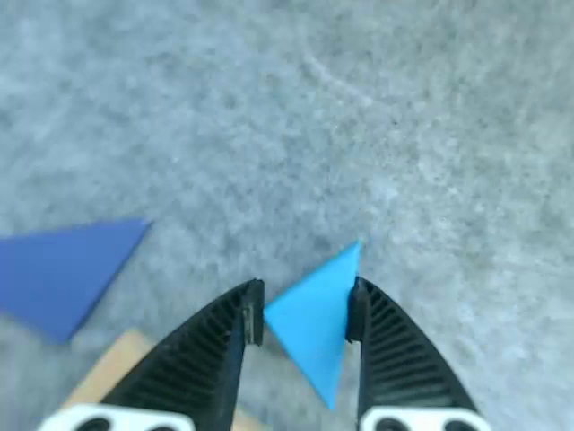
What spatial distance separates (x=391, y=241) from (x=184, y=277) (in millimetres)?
64

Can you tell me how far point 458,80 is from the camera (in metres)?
0.118

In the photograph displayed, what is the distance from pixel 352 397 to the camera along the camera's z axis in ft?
0.424

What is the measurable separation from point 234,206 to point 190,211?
1.3 cm

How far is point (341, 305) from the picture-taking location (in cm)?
11.2

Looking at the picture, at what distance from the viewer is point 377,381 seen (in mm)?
85

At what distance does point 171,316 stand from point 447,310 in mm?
85

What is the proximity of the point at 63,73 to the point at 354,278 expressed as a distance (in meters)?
0.100

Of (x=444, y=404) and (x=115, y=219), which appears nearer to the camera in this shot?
(x=444, y=404)

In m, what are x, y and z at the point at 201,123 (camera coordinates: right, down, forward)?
(-0.028, -0.027, 0.117)

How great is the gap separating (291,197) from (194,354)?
5.2 cm

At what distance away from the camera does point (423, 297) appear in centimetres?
12.6

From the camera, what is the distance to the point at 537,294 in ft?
0.419

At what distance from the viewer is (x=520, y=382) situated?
131 millimetres

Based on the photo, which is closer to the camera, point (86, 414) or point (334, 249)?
point (86, 414)

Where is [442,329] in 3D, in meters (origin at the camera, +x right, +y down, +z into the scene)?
(0.046, 0.036, 0.128)

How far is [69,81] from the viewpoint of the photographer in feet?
0.374

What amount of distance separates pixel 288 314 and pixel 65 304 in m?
0.063

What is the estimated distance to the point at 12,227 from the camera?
0.389 ft

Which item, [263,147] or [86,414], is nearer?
[86,414]

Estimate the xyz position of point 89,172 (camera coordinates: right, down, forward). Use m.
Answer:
(-0.060, -0.012, 0.117)
